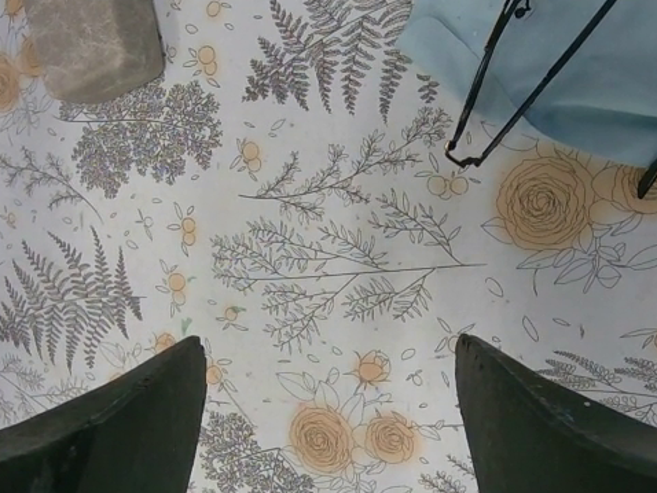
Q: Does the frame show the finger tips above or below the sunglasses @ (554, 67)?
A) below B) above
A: A
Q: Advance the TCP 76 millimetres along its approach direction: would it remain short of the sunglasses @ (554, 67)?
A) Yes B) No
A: A
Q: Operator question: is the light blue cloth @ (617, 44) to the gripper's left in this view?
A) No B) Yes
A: A
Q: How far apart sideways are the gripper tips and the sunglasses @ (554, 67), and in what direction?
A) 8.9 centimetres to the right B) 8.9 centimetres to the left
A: A
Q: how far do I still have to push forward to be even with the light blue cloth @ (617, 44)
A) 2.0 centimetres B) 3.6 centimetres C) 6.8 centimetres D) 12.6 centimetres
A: D
